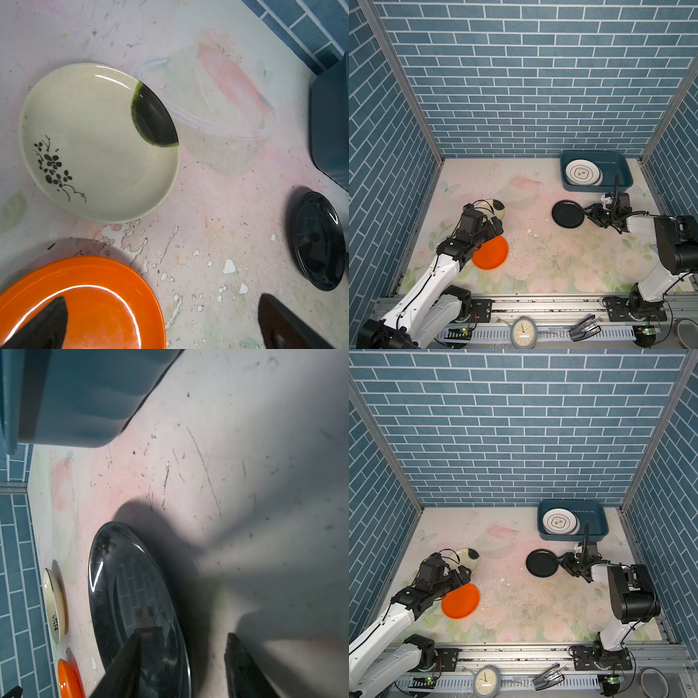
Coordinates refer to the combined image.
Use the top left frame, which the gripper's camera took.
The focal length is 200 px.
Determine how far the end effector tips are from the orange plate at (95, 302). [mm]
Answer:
Roughly 103mm
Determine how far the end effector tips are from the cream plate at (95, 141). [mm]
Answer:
Roughly 161mm
